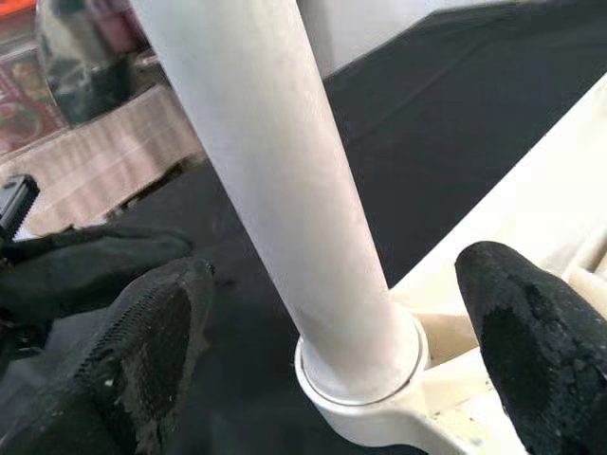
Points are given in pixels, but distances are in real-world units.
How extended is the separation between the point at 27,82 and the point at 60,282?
82.6 centimetres

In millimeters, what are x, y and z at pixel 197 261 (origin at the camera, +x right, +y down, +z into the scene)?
(-27, 9, 94)

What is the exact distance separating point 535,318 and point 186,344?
2.64 inches

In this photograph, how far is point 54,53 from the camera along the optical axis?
2.552 ft

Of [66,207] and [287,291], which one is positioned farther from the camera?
[66,207]

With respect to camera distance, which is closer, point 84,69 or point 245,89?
point 245,89

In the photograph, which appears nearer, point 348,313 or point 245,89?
point 245,89

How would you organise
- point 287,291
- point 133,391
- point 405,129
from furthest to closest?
point 405,129 > point 287,291 > point 133,391

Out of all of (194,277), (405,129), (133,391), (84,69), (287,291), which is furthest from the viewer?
(84,69)

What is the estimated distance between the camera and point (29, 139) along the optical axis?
0.79 meters

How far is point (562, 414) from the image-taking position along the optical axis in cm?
6.1

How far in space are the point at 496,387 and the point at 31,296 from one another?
0.17 metres

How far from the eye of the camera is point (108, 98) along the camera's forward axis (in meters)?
0.85

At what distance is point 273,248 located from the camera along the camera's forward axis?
111 mm

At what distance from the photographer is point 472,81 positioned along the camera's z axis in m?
0.45

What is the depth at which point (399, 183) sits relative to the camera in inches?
12.81

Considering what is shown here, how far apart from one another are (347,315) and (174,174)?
3.058 ft

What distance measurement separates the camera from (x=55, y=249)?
0.504ft

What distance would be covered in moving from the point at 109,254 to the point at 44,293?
0.03 metres

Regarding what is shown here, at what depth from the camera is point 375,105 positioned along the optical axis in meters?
0.48

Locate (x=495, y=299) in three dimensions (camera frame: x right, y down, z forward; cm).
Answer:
(3.9, 1.5, 7.9)

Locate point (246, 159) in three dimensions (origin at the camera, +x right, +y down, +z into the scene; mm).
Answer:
(-14, -15, 92)

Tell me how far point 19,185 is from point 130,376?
0.562ft
